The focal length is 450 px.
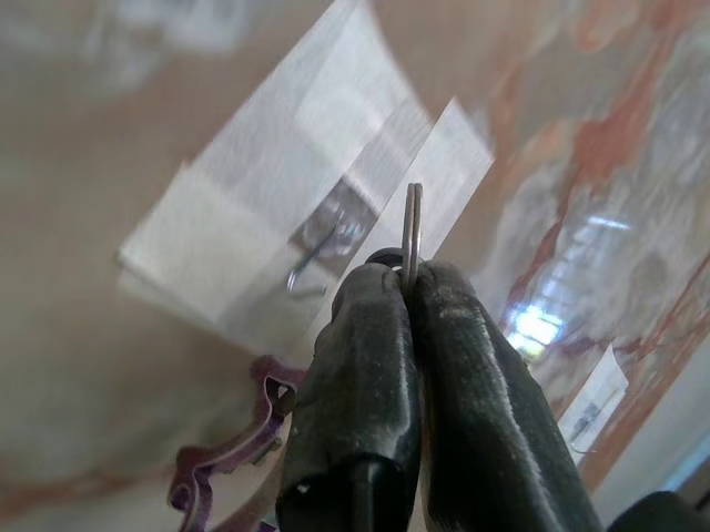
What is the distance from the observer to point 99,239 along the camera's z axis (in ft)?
0.323

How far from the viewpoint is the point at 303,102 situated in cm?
11.4

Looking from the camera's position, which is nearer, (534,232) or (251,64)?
(251,64)

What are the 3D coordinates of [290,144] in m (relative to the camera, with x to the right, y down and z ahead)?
(-0.016, -0.031, 0.116)

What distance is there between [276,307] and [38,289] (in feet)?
0.185

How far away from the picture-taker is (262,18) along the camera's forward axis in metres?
0.101

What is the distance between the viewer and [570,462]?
5.7 centimetres

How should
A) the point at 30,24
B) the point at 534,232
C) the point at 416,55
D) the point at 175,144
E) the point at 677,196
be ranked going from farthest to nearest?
the point at 677,196, the point at 534,232, the point at 416,55, the point at 175,144, the point at 30,24

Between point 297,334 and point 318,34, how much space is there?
0.082m

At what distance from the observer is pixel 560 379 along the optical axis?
273 millimetres

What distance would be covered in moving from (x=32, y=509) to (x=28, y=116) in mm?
93

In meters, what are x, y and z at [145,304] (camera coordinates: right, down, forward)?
(-0.050, 0.010, 0.109)

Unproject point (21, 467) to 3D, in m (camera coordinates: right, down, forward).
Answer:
(-0.077, 0.047, 0.106)

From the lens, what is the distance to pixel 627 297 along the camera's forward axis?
0.934ft

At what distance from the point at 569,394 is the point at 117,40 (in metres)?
0.305

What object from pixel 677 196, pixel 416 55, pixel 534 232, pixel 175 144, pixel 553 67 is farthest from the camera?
pixel 677 196

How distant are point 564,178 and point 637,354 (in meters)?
0.224

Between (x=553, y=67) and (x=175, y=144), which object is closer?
(x=175, y=144)

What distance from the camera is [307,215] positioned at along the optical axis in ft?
0.412

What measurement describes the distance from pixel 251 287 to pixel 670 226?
27.7 centimetres

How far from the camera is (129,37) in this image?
8.9 centimetres

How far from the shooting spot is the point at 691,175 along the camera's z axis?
267 mm

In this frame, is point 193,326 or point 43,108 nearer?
point 43,108
